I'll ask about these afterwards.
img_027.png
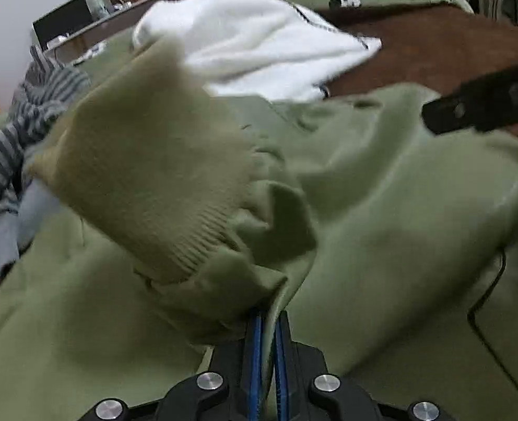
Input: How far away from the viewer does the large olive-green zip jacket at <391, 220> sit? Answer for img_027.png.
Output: 186 mm, roughly.
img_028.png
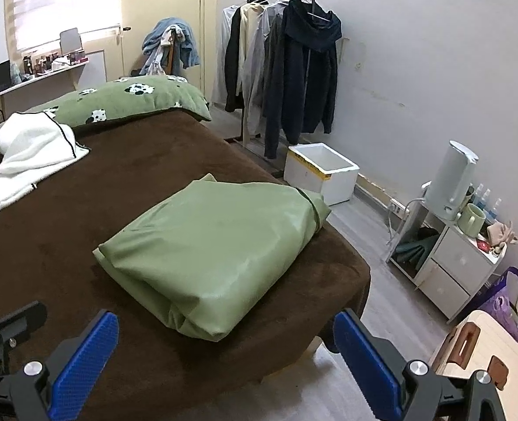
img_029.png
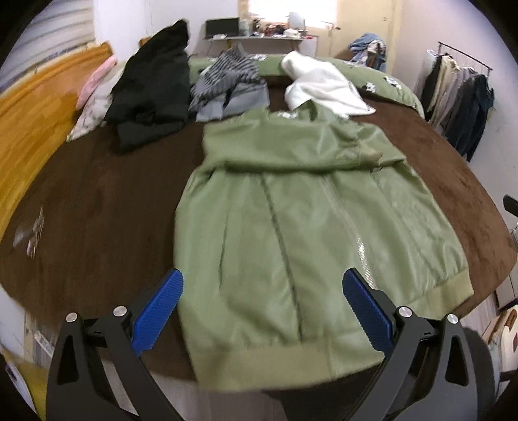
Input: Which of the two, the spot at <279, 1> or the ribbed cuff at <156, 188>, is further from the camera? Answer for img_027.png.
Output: The spot at <279, 1>, it's more distant.
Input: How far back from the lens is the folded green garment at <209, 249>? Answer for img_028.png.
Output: The camera is 369 mm from the folded green garment at <209, 249>.
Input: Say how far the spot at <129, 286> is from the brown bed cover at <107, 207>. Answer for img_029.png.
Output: Approximately 203 mm.
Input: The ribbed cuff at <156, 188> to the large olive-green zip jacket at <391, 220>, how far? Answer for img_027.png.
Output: Around 146 mm.
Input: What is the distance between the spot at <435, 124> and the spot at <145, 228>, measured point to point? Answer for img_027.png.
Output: Best guess: 144 mm.
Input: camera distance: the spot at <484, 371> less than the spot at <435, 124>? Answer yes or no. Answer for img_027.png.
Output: yes
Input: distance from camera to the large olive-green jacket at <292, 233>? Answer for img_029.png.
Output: Maybe 280 mm.
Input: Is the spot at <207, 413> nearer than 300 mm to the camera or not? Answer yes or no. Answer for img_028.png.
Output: no
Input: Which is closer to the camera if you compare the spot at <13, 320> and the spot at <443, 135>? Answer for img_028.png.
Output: That's the spot at <13, 320>.
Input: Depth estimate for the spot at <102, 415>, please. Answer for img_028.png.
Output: Depth: 233 mm.
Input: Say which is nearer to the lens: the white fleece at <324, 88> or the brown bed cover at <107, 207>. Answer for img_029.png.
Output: The nearer one is the brown bed cover.
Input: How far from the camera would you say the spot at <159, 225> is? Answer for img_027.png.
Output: I'd estimate 93 mm.
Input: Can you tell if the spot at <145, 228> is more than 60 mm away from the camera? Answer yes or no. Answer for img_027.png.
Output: yes
